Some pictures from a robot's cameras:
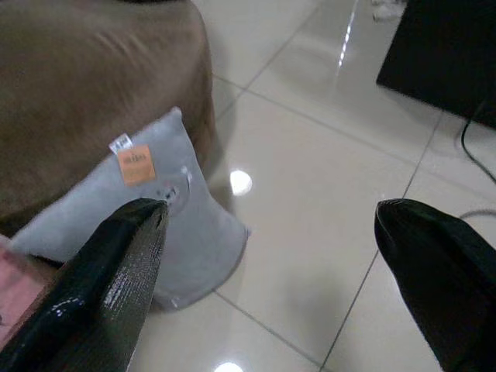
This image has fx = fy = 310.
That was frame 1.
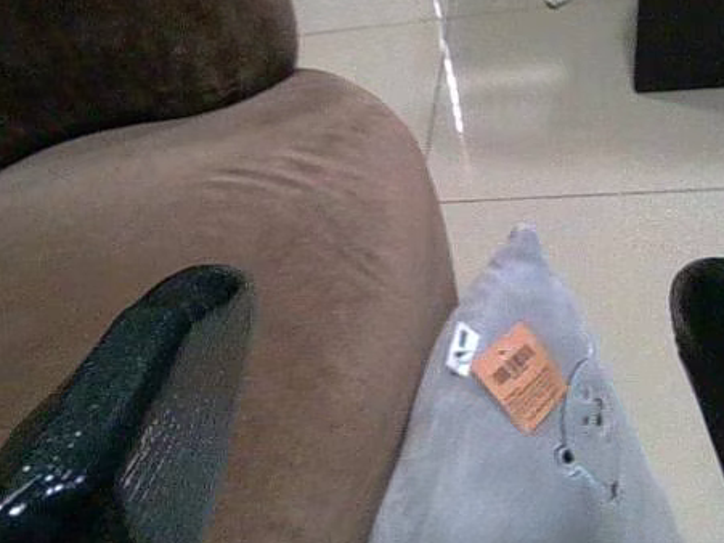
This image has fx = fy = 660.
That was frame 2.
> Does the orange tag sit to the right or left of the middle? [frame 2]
right
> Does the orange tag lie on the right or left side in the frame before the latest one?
left
